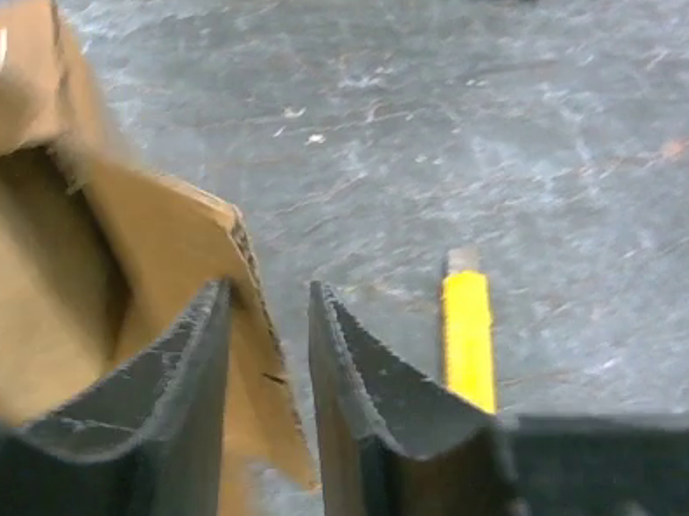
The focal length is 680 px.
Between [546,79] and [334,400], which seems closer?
[334,400]

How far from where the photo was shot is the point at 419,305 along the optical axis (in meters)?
0.371

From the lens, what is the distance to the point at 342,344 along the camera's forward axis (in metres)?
0.109

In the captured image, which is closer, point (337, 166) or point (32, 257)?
point (32, 257)

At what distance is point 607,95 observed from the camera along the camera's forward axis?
0.470 metres

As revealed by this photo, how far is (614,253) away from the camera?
40.7 cm

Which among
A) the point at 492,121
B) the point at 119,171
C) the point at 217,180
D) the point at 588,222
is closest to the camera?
the point at 119,171

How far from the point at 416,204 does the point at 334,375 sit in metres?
0.306

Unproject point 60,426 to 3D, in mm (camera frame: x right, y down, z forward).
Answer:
(-32, 19, 75)

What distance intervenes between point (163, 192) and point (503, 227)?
294 millimetres

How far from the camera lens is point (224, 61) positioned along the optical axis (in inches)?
17.08

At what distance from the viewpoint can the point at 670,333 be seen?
1.270 feet

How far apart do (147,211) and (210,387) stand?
0.051 m

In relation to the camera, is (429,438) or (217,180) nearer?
(429,438)

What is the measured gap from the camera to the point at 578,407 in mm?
358

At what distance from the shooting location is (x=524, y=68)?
1.543ft

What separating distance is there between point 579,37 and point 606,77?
3.9 cm

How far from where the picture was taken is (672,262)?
16.14 inches

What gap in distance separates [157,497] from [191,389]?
2.5 centimetres

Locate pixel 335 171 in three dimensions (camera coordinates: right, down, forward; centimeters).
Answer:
(-0.6, -5.2, 40.5)

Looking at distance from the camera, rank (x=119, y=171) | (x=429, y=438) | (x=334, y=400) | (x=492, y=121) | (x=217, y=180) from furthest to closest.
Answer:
(x=492, y=121) > (x=217, y=180) > (x=119, y=171) > (x=334, y=400) > (x=429, y=438)

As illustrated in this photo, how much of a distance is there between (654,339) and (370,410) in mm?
342

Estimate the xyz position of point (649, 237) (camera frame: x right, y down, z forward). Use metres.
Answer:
(0.177, -0.013, 0.416)
